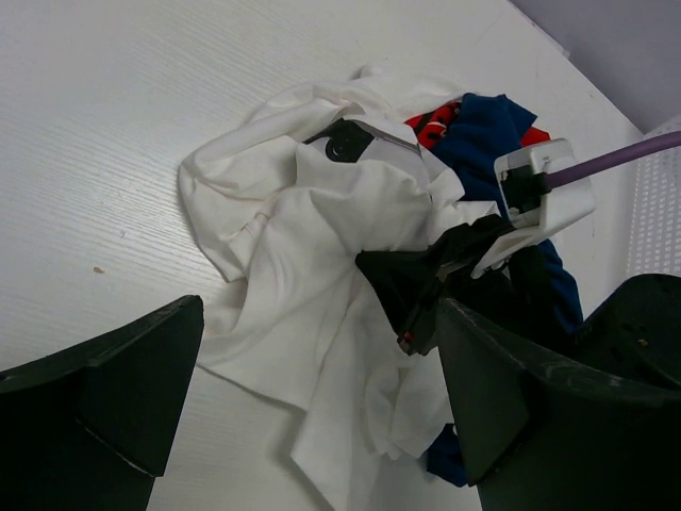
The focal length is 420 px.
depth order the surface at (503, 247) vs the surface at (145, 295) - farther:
the surface at (145, 295)
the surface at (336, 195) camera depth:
30.2 centimetres
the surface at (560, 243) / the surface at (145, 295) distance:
50.5 centimetres
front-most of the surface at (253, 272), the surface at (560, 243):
the surface at (253, 272)
